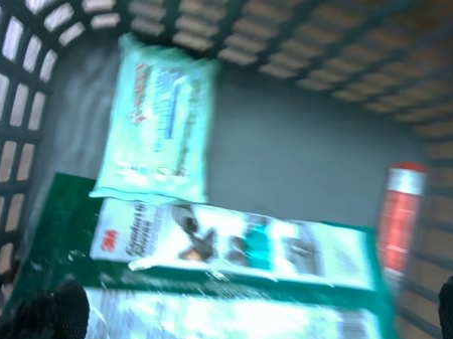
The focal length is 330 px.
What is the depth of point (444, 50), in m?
0.200
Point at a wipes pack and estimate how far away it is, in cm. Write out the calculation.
Pixel: (153, 167)
Opposite edges: (147, 202), (177, 49)
Apparent size = √((177 - 147)² + (202 - 49)²) = 156 px
Real size ≈ 12.1 cm
Distance = focal length × real size / apparent size = 330 × 12.1 / 156 = 25.6 cm
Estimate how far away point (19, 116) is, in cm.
20.1
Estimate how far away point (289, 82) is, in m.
0.292
